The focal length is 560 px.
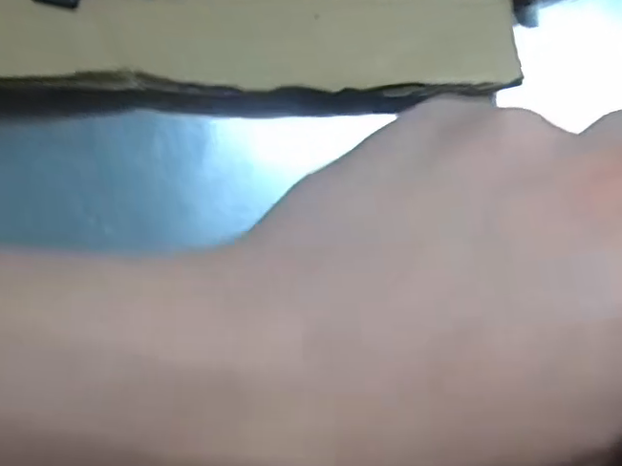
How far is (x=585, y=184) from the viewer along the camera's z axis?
10.2cm

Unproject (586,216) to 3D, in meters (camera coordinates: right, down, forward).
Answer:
(0.050, -0.003, 0.100)

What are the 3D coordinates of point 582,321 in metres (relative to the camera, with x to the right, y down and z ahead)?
(0.048, 0.015, 0.098)

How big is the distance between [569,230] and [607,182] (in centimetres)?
1.2

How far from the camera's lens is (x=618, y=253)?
98 mm

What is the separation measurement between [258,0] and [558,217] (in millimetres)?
117

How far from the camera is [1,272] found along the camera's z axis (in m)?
0.126

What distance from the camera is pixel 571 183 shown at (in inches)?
4.01

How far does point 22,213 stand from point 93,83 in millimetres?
41

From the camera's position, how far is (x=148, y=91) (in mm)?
165

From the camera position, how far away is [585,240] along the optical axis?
99mm

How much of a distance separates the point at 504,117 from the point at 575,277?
3.4 cm

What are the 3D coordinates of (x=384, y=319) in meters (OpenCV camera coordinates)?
(0.013, 0.015, 0.101)

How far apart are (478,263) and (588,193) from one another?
2.4 centimetres

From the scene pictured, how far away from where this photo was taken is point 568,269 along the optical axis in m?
0.099

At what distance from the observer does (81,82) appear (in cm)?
16.2

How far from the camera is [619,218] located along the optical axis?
0.329 feet
